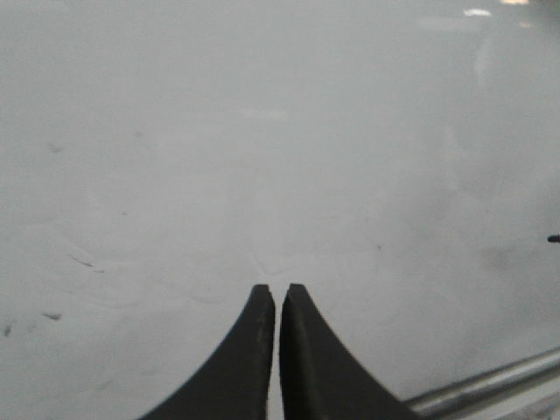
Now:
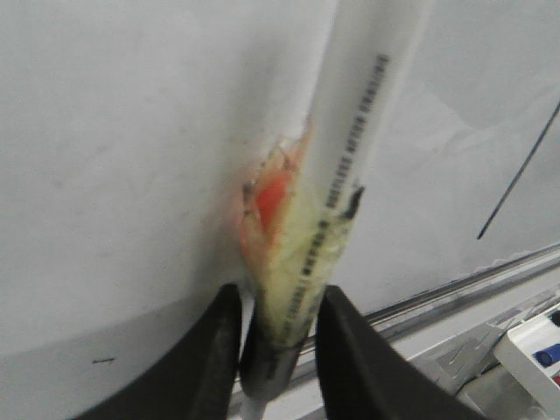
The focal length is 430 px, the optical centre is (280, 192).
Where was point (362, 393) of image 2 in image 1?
on the gripper
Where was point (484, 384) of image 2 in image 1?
out of view
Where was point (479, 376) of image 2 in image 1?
out of view
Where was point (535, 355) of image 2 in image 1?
out of view
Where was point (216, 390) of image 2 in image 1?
on the gripper
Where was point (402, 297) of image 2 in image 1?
[413, 390]
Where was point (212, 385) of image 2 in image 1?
on the gripper
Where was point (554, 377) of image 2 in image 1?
out of view
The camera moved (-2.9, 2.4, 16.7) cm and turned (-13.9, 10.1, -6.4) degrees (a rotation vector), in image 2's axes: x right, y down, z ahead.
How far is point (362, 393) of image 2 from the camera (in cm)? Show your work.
In image 1: it moves with the camera, so can't triangulate
Depth by eye ~ 6.9 cm
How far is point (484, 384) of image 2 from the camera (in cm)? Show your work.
In image 1: out of view, so can't triangulate
Depth by eye ~ 45.4 cm
